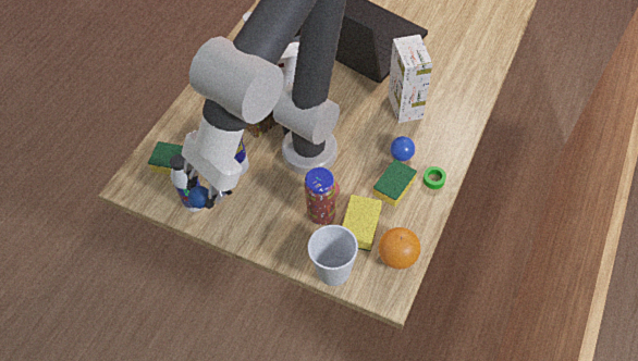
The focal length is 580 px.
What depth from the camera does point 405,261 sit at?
3.628 ft

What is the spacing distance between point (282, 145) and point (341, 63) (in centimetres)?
31.2

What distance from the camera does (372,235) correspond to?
1158 mm

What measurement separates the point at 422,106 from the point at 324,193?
1.204 feet

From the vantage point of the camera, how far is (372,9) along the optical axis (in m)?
1.57

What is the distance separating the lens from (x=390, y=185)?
4.038 ft

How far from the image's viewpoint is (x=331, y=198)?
114.5 centimetres

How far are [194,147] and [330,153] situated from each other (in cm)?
39.3

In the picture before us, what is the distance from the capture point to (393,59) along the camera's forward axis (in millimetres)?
1292

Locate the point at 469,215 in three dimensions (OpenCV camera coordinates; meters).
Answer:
(0.555, 0.130, 2.108)

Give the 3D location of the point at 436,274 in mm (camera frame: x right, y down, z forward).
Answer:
(405, 326, 1985)

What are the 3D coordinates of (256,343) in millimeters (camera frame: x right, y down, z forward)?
(-200, 523, 1882)

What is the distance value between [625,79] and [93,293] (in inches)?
68.74

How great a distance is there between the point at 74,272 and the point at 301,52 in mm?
1363

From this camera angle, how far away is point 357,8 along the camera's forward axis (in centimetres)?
157.0

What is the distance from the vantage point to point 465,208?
6.977 feet

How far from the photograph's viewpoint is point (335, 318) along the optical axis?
6.285 ft
